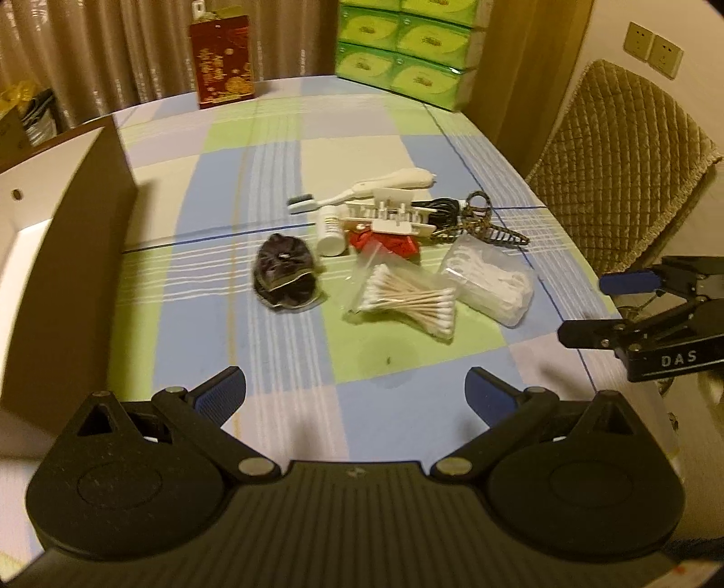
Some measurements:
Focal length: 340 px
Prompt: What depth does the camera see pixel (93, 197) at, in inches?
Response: 9.7 in

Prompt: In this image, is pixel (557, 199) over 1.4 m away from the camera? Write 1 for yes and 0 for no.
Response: 0

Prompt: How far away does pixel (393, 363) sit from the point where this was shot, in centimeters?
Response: 25.6 cm

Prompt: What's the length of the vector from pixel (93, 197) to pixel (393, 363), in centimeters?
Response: 32.3 cm

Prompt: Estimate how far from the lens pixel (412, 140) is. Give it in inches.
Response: 18.3 in

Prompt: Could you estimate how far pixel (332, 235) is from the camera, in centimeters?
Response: 30.2 cm

